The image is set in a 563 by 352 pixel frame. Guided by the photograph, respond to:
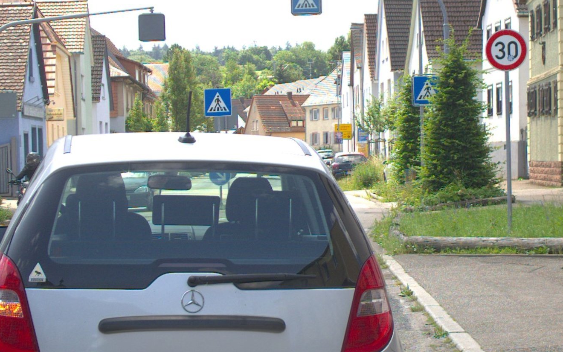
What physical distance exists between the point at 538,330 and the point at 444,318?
1358 mm

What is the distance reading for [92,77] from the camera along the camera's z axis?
7469cm

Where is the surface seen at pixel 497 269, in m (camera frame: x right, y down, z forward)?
(2.67, 1.14, 18.10)

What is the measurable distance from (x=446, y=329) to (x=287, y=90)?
26597mm

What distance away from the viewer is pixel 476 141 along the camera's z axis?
35940 millimetres

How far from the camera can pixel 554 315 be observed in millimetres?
13114

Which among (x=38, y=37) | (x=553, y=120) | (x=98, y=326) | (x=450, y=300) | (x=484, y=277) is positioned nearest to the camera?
(x=98, y=326)

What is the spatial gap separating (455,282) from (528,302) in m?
2.62

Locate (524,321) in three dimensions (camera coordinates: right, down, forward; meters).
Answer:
(2.13, 1.27, 12.82)

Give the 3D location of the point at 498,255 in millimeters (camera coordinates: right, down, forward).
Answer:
(2948, 1075, 19927)

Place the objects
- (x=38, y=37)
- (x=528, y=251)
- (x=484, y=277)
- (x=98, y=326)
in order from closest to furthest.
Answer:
(x=98, y=326), (x=484, y=277), (x=528, y=251), (x=38, y=37)

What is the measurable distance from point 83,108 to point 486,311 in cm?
5348

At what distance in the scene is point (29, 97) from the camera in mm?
43699

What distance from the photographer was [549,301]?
14.2 metres

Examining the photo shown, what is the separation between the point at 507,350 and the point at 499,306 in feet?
9.96

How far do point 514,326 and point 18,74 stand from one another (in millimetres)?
40127

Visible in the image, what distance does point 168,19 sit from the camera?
44823 mm

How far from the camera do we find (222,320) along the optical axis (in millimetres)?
5375

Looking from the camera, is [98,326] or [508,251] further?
[508,251]

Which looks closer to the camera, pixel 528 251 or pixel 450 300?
pixel 450 300

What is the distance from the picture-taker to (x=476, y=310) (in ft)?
45.4

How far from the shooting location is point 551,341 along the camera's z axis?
37.5 ft

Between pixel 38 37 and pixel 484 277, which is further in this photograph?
pixel 38 37
